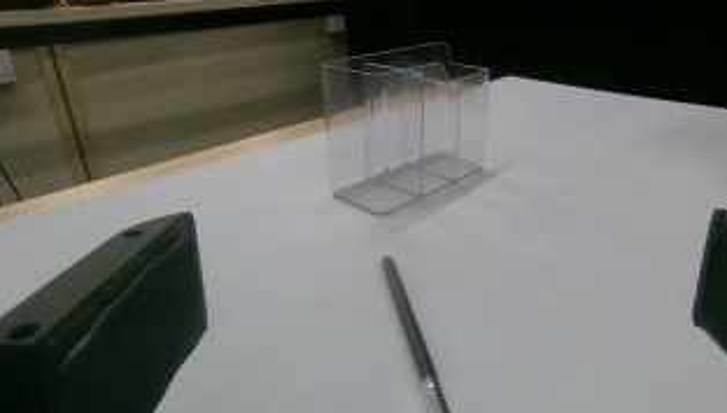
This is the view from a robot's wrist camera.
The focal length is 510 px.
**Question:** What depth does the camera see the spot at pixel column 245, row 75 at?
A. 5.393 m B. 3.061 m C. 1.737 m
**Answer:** C.

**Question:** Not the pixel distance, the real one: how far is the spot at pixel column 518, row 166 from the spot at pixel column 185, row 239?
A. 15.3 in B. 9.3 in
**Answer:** A.

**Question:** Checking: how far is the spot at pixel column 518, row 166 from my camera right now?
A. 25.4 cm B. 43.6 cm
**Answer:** B.

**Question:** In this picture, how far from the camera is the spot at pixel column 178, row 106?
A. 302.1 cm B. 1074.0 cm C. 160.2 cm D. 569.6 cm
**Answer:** C.

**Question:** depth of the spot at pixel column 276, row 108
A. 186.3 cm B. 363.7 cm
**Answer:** A.

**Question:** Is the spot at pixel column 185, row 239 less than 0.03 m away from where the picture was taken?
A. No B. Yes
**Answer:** A.

